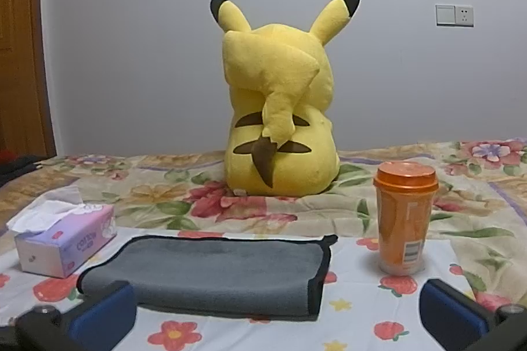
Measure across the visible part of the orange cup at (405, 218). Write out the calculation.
Real span ≈ 6.4 cm
Edges: (378, 218), (429, 218)
Span in pixels = 429 - 378 = 51 px
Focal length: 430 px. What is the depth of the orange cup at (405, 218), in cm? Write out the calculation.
Depth = focal length · real span / span in pixels = 430 · 6.4 / 51 = 54.0 cm
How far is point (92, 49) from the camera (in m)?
1.883
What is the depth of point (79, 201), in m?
0.643
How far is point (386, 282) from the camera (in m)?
0.516
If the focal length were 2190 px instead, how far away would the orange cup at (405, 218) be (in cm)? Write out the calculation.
Depth = focal length · real span / span in pixels = 2190 · 6.4 / 51 = 274.8 cm
